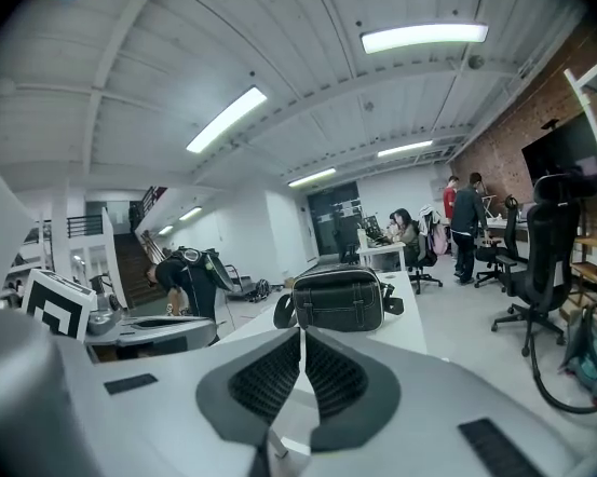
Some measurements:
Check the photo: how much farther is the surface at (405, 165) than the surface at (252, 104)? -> 2.48 meters
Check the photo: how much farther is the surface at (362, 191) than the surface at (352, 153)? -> 1.10 meters
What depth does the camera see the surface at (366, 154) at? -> 3.31 meters
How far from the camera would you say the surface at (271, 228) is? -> 3.70 meters
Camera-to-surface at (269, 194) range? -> 3.86 meters
